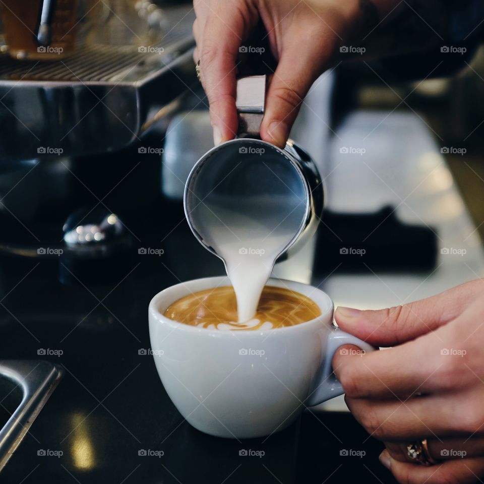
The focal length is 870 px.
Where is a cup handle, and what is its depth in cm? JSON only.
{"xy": [325, 370], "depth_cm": 45.4}
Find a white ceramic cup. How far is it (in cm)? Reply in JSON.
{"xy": [245, 366], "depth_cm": 42.5}
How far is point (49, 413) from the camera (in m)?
0.460
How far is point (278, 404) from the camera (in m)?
0.438
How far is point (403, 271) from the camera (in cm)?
64.2
